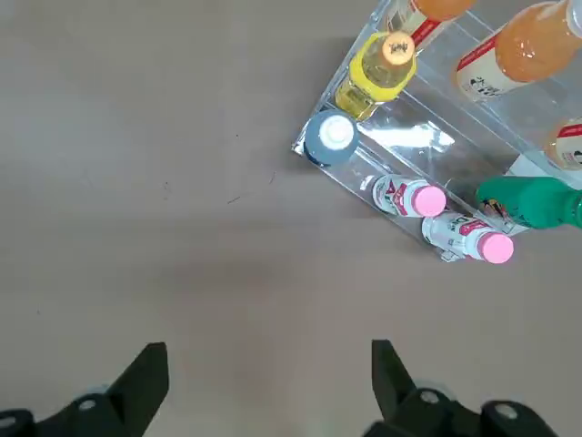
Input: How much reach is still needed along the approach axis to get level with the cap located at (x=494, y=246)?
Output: About 29.2 cm, forward only.
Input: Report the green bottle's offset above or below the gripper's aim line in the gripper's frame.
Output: 4.5 cm up.
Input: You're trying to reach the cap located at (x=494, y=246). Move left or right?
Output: Hmm, right.
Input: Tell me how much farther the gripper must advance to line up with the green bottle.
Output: 26.4 cm or so.
